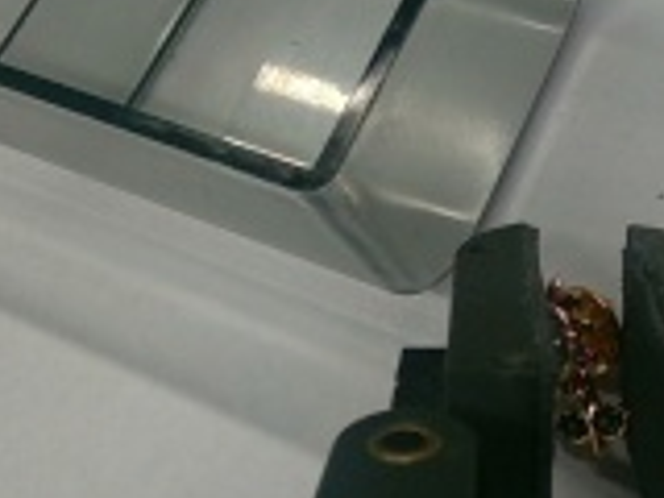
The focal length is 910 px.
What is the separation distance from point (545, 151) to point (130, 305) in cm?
6.3

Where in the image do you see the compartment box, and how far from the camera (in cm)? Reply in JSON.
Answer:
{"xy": [246, 2], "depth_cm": 14.9}

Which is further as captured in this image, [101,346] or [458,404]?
[101,346]

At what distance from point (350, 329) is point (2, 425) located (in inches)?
2.03

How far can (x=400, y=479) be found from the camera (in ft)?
0.214

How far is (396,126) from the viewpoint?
88mm

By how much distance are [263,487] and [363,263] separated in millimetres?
37

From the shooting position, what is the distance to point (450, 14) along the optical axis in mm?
90

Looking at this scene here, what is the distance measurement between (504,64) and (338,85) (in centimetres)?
3.4

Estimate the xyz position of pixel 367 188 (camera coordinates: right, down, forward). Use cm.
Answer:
(0.4, -0.6, 8.6)

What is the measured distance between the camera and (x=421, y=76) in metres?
0.088

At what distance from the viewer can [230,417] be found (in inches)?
4.91

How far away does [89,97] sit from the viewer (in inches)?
3.62

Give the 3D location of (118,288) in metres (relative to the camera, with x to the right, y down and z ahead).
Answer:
(-0.030, 0.006, 0.139)

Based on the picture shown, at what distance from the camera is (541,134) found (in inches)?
4.91

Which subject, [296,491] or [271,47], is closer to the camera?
[296,491]

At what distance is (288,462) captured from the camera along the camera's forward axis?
120 millimetres

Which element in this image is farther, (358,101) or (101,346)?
(101,346)
